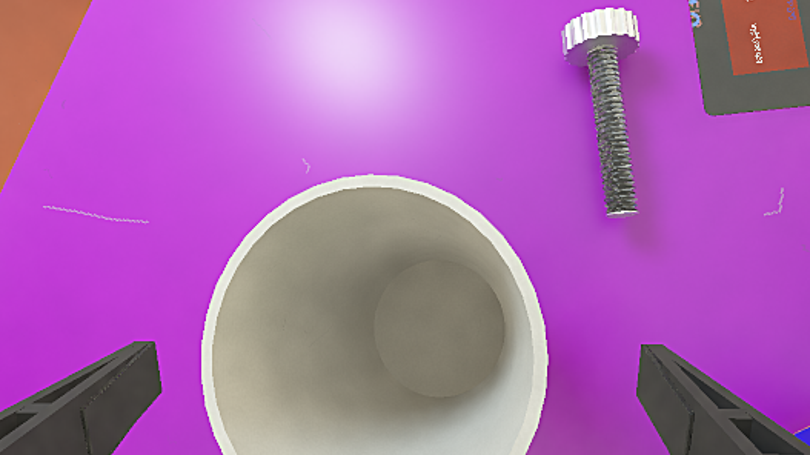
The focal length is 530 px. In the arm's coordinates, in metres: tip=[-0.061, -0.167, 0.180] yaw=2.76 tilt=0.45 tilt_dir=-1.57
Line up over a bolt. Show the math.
Bolt: pixel (601, 51)
Where the gripper would land: (467, 331)
Gap right in the image ≈ 0.054 m
Gap up in the image ≈ 0.108 m
Image right, in the arm's axes = (cos(yaw), sin(yaw)) = (cos(2.76), sin(2.76)) = (-0.928, 0.372)
Image up, in the arm's axes = (-sin(yaw), cos(yaw)) = (-0.372, -0.928)
Move = gap right × image right + gap up × image up = 0.054 × (-0.928, 0.372) + 0.108 × (-0.372, -0.928) = (-0.090, -0.080) m
New position = tip + move = (-0.061, -0.167) + (-0.090, -0.080) = (-0.151, -0.247) m
Length of the move = √((-0.090)² + (-0.080)²) = 0.120 m
Lined up already (within 0.02 m)? 0.120 ≥ 0.02, so no
